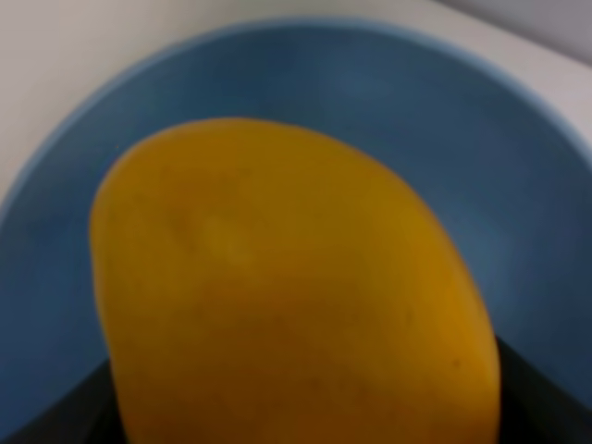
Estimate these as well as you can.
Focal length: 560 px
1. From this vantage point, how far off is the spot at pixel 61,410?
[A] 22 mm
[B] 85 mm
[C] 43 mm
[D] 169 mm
B
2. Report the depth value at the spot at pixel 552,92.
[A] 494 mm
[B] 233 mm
B
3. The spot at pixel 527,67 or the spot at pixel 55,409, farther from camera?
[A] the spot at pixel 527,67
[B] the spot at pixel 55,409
A
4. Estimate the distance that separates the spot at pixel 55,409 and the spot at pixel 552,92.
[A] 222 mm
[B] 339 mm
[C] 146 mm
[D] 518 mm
A
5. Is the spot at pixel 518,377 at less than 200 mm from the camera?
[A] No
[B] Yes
B
